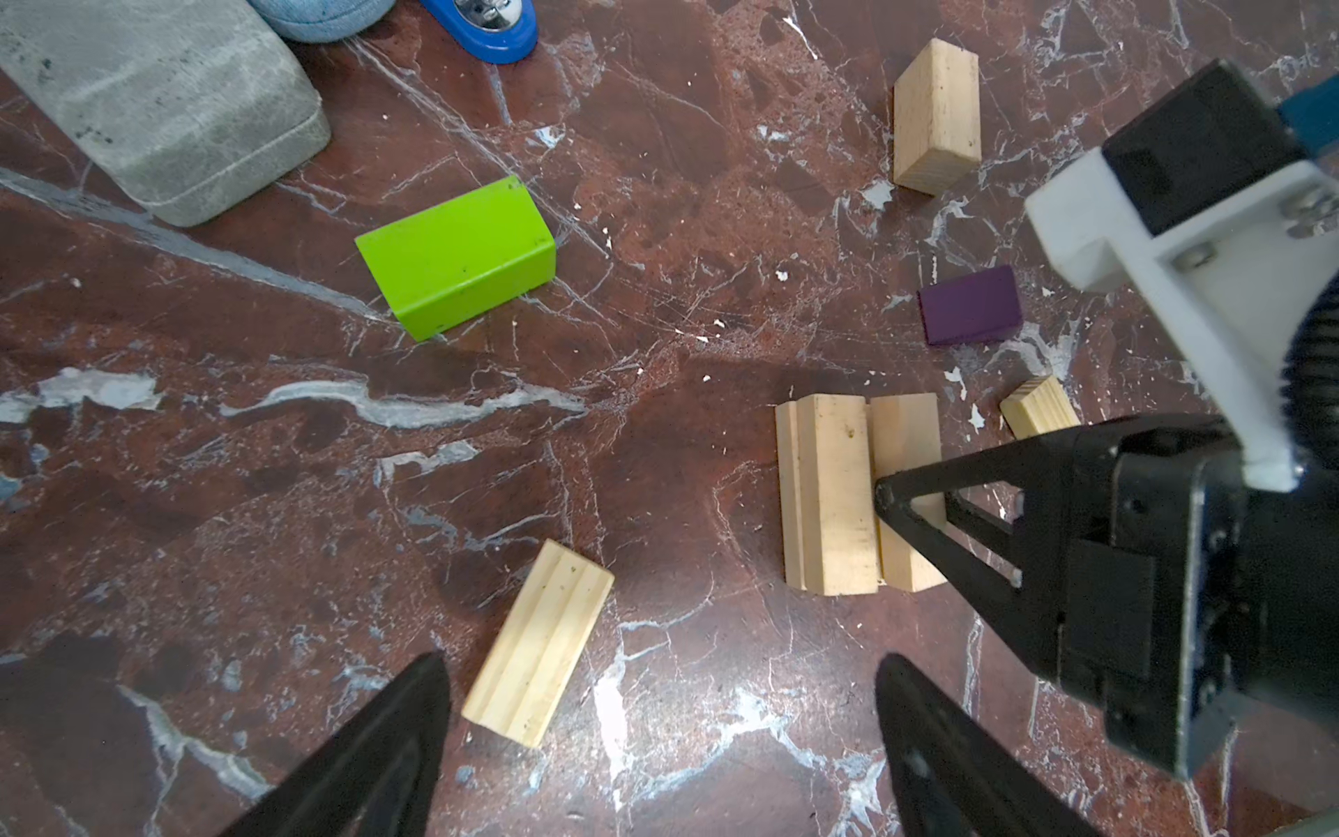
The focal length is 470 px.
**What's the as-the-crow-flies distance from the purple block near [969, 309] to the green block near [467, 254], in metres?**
0.237

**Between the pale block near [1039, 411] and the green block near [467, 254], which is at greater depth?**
pale block

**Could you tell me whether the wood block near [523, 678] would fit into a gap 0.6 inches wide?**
No

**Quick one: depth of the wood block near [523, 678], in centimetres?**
16.6

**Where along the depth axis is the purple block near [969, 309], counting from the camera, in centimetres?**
24.0

